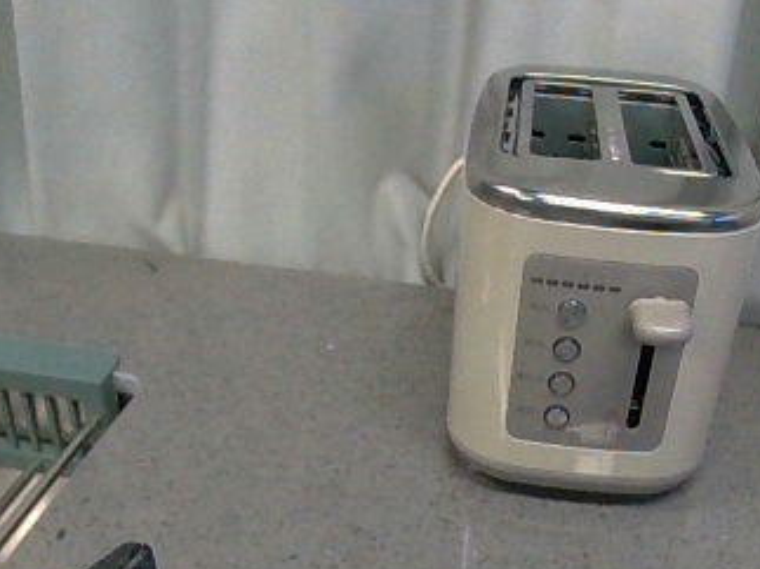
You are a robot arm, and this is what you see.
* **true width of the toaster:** 144 millimetres.
